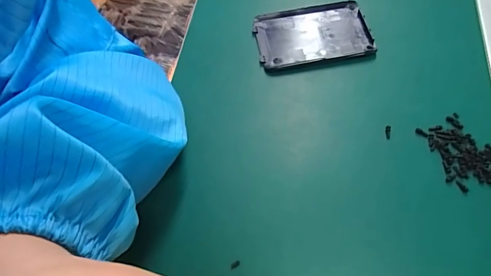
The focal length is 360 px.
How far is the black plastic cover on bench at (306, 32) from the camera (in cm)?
35.4
